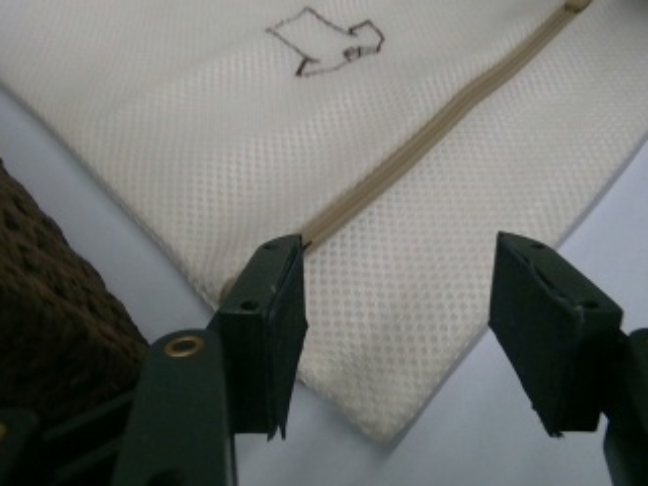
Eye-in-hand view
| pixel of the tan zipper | <432, 130> |
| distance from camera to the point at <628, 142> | 18.6 centimetres. |
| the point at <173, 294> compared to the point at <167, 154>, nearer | The point at <173, 294>. |
